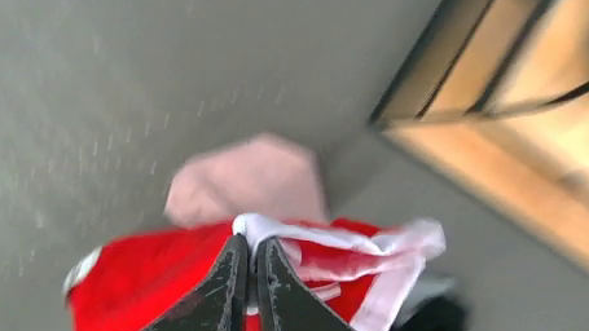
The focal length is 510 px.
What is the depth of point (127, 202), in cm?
39.3
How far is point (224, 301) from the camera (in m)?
0.094
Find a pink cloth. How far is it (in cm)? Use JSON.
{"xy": [266, 173], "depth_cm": 39.2}
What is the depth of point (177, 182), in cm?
39.0
